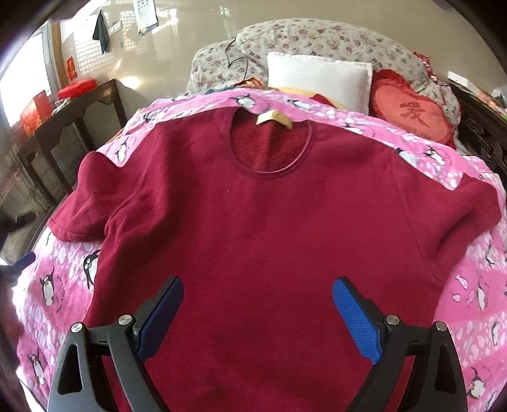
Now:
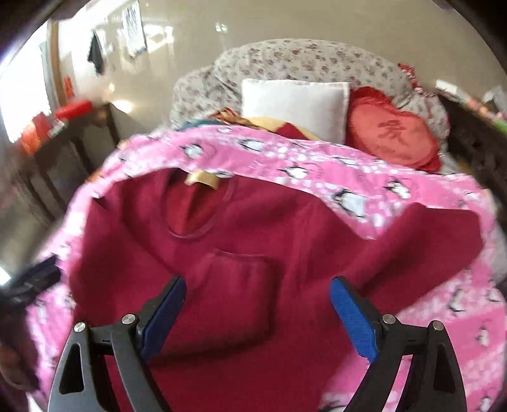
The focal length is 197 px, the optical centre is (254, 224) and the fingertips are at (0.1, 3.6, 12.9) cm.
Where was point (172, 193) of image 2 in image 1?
[240, 131]
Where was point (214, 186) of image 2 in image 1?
[289, 126]
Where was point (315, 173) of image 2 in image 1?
[370, 133]
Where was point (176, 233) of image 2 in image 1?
[255, 169]
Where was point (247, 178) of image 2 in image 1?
[323, 124]
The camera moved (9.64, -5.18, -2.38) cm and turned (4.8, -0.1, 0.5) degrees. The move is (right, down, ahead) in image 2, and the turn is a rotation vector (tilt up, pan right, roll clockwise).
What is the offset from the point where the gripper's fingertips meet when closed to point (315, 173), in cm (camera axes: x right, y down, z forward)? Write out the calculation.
In image 1: (370, 133)
Lens distortion: too large to triangulate
Depth by eye ≈ 29.5 cm
Right of the camera ≈ 9.8 cm
Down from the camera ≈ -8.1 cm
Offset = (right, down, depth) - fingertips = (9.8, -8.1, 29.5) - (0.1, 3.6, 12.9) = (9.7, -11.7, 16.6) cm
Would the fingertips close on that exact spot? no
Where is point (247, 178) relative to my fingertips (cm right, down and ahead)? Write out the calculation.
In image 1: (323, 124)
Lens distortion: too large to triangulate
Depth by eye ≈ 25.0 cm
Right of the camera = (x - centre x) · depth / focal length = (247 - 254) · 25.0 / 197 = -0.9 cm
Down from the camera = (y - centre y) · depth / focal length = (178 - 224) · 25.0 / 197 = -5.8 cm
Offset = (right, down, depth) - fingertips = (-0.9, -5.8, 25.0) - (0.1, 3.6, 12.9) = (-1.0, -9.4, 12.1) cm
Would the fingertips close on that exact spot? no
